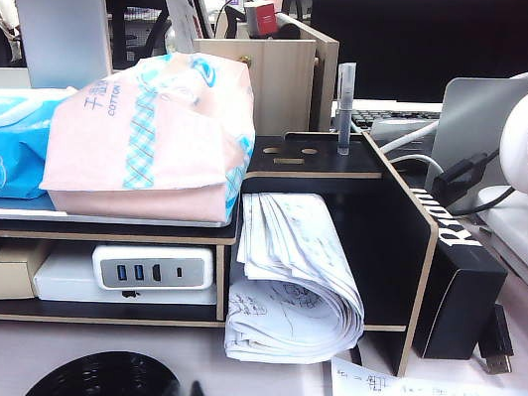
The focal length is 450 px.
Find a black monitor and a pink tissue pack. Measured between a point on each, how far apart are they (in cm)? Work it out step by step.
Black monitor: at (411, 44), depth ≈ 66.7 cm
Pink tissue pack: at (153, 143), depth ≈ 26.4 cm
Difference in the image plane ≈ 37.3 cm
Depth difference = 66.7 - 26.4 = 40.3 cm
Straight-line distance = √(difference in the image plane² + depth difference²) = √(37.3² + 40.3²) = 54.9 cm
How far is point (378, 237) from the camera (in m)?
0.373
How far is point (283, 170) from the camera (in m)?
0.380
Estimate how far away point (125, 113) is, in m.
0.274
